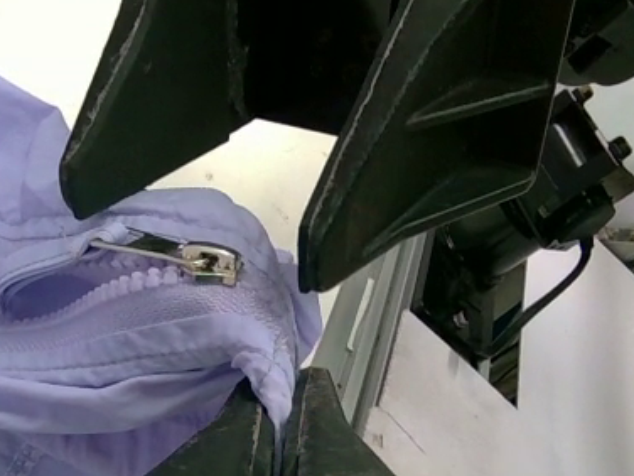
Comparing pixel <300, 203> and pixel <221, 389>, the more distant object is pixel <300, 203>.
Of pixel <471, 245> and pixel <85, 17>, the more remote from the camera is pixel <471, 245>.
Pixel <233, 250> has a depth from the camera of 0.132 metres.
